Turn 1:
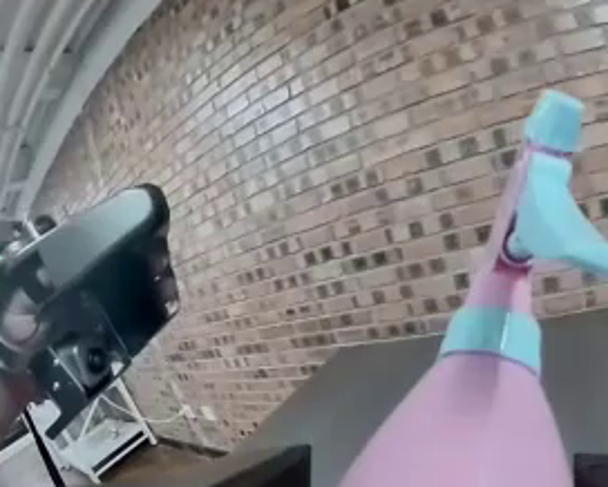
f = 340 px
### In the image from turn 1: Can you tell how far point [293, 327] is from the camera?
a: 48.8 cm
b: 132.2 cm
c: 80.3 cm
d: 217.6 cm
b

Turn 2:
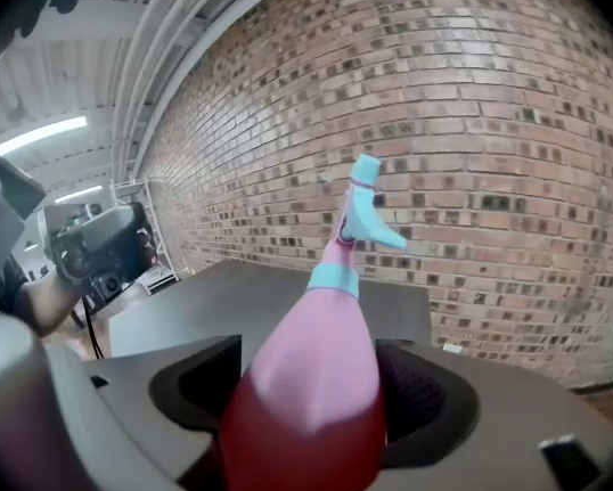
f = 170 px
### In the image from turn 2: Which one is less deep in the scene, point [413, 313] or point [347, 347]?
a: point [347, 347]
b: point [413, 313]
a

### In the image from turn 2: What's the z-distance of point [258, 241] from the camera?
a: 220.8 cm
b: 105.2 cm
b

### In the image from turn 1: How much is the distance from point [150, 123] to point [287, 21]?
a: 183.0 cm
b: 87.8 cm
b

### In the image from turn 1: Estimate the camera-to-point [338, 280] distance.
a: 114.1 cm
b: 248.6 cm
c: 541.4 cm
a

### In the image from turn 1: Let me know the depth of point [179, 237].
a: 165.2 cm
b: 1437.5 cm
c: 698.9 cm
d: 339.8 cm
a

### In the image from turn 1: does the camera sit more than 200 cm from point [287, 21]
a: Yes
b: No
b

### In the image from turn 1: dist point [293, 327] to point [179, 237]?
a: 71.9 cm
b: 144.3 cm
a

